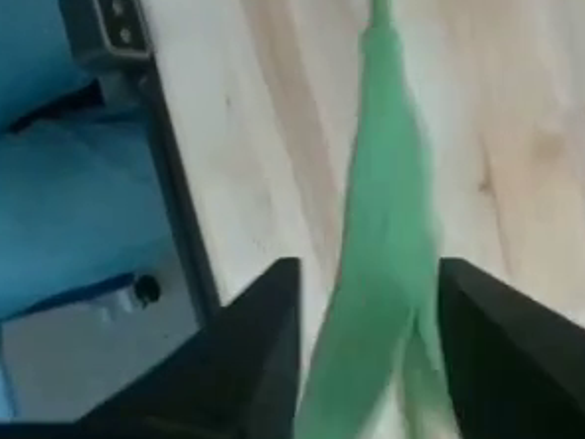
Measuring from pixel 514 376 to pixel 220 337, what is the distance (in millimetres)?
35

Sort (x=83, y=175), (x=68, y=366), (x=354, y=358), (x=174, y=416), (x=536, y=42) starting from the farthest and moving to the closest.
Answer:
(x=68, y=366) > (x=83, y=175) > (x=536, y=42) > (x=354, y=358) > (x=174, y=416)

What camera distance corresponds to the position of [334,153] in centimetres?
39.3

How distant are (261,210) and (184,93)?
9.1 centimetres

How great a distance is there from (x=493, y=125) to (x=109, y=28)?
229 mm

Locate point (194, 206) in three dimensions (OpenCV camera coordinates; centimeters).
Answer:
(-6.3, -0.9, 42.5)

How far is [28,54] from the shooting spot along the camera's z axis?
2.427ft

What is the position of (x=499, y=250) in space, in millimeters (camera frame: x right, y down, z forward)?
(121, 18, 372)

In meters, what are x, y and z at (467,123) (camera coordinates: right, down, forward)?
(0.102, -0.056, 0.367)

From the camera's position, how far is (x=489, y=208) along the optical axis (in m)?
0.370

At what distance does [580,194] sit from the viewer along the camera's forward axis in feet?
1.163

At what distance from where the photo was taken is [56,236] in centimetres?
74.8

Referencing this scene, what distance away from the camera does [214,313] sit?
429 mm

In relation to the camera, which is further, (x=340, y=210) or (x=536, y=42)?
(x=340, y=210)

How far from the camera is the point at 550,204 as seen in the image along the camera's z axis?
1.181ft

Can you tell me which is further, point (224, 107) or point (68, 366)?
point (68, 366)

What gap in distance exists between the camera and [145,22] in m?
0.412

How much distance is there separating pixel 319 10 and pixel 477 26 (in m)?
0.095

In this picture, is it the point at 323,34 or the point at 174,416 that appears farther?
the point at 323,34

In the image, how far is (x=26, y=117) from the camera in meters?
0.789

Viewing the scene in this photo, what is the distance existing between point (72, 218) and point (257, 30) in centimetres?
43.6

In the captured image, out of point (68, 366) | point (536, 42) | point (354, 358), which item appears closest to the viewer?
point (354, 358)
